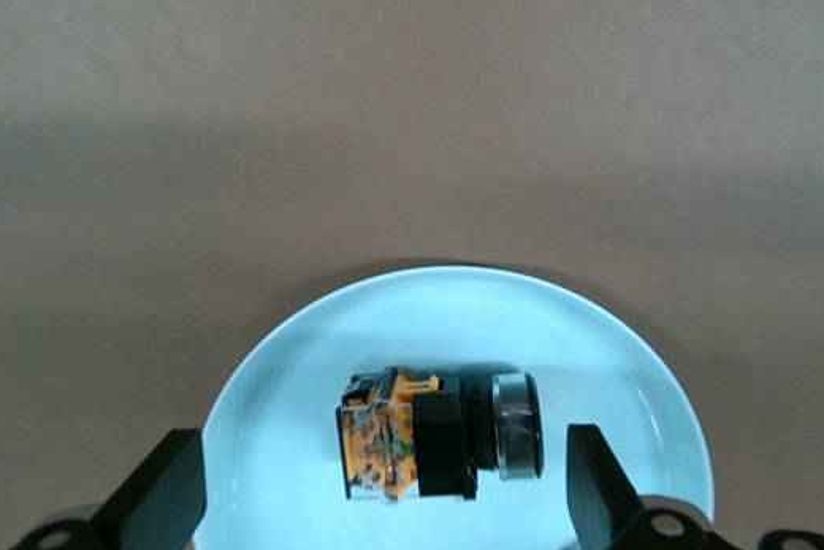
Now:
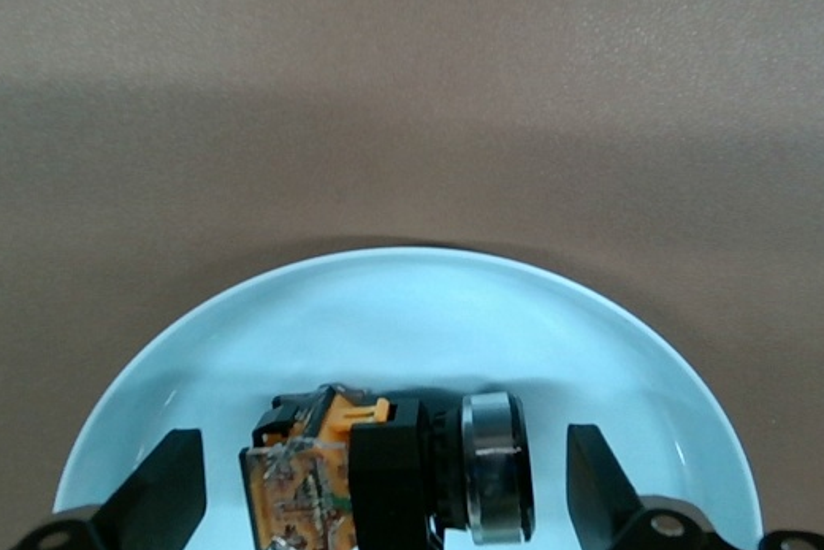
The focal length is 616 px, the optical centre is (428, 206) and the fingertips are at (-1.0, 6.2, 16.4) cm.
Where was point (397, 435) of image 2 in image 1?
[445, 399]
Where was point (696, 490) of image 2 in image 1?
[665, 456]
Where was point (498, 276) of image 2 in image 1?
[518, 288]
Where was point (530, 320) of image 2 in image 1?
[541, 320]
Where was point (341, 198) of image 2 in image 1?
[404, 229]
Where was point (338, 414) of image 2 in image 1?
[401, 386]
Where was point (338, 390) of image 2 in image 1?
[399, 371]
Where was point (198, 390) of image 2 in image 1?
[296, 371]
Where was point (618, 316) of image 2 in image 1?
[605, 317]
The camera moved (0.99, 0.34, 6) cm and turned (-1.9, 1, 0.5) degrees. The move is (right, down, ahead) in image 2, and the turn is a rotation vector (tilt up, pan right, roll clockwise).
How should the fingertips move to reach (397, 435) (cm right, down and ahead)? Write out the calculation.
Same point in image 1: (445, 399)
Lens distortion: small
With the camera's turn undone = (445, 399) rotated by (1.9, -1, -0.5) degrees = (436, 377)
Parallax in y = 377 - 435 = -58 px
Pixels from centre = 377 - 206 = 171 px
Depth = (focal length * move down - pixels from centre * move ahead) / parallax = (616 * 0.34 - 171 * 6) / (-58) = (209.44 - 1026) / (-58) = -816.56 / (-58) = 14.1 cm
Right of the camera = (x - centre x) * depth / focal length = (397 - 428) * 14.1 / 616 = -0.7 cm
Down from the camera = (y - centre y) * depth / focal length = (435 - 206) * 14.1 / 616 = 5.2 cm
Offset = (right, down, depth) - fingertips = (-0.7, 5.2, 14.1) - (-1.0, 6.2, 16.4) = (0.3, -1.0, -2.3) cm
If I closed now, would that point be between the fingertips? maybe
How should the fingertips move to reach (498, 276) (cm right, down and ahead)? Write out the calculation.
Same point in image 1: (518, 288)
Lens distortion: small, but the parallax is too slight for a reliable depth
Depth by eye: about 15.4 cm
Right of the camera = (x - centre x) * depth / focal length = (498 - 428) * 15.4 / 616 = 1.8 cm
Down from the camera = (y - centre y) * depth / focal length = (276 - 206) * 15.4 / 616 = 1.8 cm
Offset = (right, down, depth) - fingertips = (1.8, 1.8, 15.4) - (-1.0, 6.2, 16.4) = (2.8, -4.4, -1.0) cm
If I closed now, would that point be between the fingertips? no
